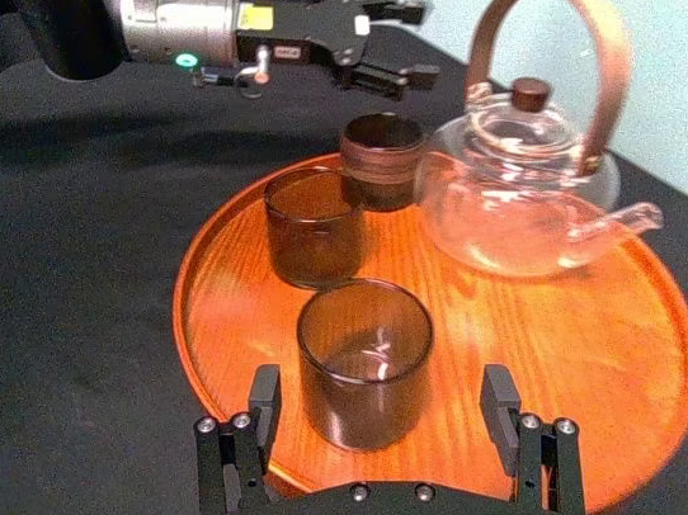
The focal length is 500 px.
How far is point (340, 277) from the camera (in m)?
0.34
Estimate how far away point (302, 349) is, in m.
0.22
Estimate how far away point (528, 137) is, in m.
0.33
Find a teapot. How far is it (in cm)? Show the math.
Position in the image: (516, 189)
Opposite edges: (425, 149), (618, 112)
Apparent span = √((618 − 425)² + (149 − 112)²) = 197 px
True span ≈ 13.3 cm
Depth = focal length × true span ÷ apparent span = 500 × 13.3 ÷ 197 = 33.8 cm
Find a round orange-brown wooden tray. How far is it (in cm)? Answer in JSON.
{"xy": [594, 341], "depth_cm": 30.7}
